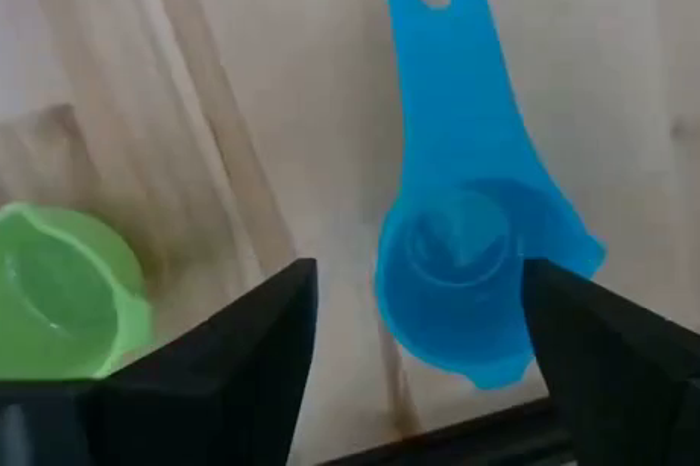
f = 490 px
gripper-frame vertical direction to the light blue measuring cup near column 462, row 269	down
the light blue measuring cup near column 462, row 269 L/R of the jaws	right
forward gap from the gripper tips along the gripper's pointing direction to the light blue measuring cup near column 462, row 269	5.6 centimeters
